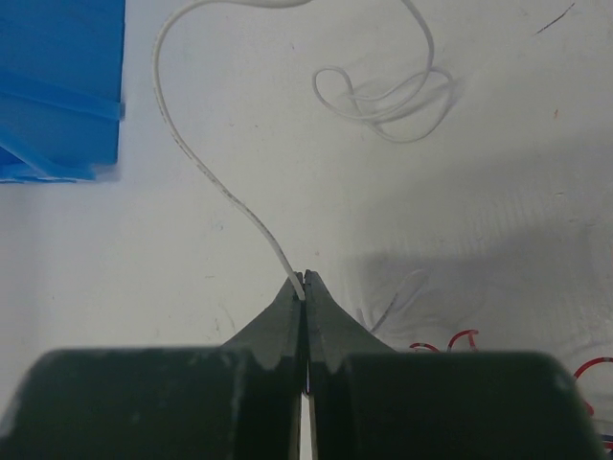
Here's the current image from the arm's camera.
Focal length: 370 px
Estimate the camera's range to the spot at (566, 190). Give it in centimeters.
13.8cm

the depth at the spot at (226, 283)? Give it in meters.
0.253m

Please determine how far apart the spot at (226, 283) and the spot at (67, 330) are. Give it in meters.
0.277m

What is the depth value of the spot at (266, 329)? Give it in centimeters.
8.9cm

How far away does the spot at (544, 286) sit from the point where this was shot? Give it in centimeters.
14.2cm

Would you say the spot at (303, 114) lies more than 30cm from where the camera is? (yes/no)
no

